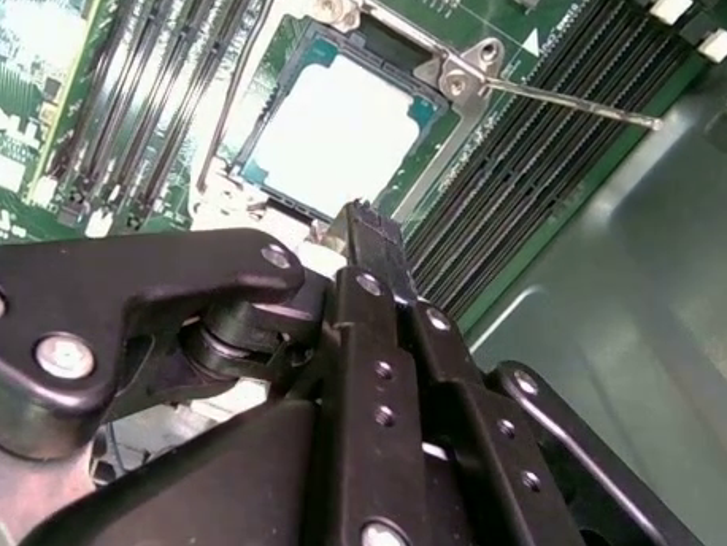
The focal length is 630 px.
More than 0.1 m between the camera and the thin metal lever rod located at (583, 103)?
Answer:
yes
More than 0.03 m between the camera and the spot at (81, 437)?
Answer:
yes
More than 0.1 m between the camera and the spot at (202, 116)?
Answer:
yes
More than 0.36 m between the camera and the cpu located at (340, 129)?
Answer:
no
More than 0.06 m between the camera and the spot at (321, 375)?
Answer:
yes
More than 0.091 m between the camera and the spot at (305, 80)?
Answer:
yes
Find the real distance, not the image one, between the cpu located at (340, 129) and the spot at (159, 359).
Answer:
0.117 m
